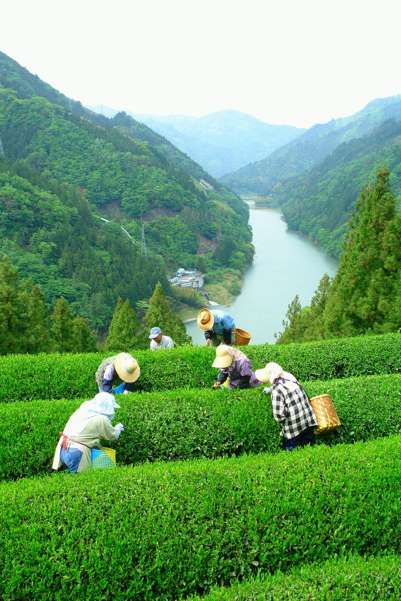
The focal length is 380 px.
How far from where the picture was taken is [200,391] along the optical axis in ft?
24.2

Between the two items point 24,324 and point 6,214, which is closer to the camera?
point 24,324

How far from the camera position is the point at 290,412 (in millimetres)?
5746

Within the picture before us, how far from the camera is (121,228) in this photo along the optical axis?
7906 centimetres

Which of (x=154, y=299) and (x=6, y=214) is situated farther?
(x=6, y=214)

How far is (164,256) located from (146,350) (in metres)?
71.0

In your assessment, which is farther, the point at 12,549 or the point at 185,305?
the point at 185,305

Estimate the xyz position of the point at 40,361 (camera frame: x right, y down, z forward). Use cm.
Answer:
(-374, 142, 898)

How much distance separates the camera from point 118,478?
16.2ft

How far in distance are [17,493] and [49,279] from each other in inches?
2091

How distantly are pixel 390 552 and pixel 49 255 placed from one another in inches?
2367

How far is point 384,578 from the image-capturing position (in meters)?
3.62

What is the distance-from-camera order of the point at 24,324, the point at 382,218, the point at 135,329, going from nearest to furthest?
the point at 382,218
the point at 24,324
the point at 135,329

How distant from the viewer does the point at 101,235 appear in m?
68.8

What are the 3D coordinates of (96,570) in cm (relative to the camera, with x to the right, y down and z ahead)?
(-104, 273, 388)

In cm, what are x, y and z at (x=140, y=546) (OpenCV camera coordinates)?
(-64, 262, 409)

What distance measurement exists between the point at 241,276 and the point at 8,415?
71323 mm

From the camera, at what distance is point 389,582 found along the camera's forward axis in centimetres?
357

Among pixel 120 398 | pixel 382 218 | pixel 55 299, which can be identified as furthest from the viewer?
pixel 55 299

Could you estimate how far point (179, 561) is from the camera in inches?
159

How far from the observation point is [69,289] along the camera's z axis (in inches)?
2106

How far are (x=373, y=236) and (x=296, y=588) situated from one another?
46.6ft

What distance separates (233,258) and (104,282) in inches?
1279
